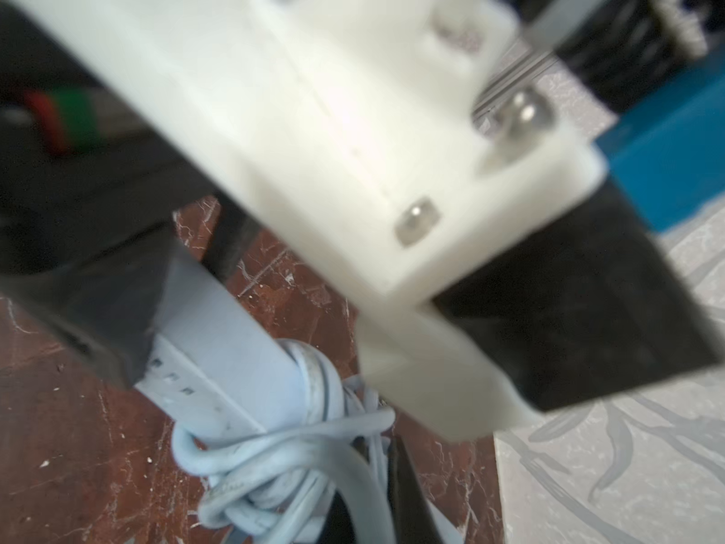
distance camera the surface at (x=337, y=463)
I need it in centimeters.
8.4
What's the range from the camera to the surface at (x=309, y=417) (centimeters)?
10.8
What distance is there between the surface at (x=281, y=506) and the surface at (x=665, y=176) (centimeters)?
12.4
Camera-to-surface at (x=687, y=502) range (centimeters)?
33.7
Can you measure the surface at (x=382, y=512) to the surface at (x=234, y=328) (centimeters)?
6.9
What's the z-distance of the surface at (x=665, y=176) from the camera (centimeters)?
3.4
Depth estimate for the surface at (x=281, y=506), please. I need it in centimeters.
10.2
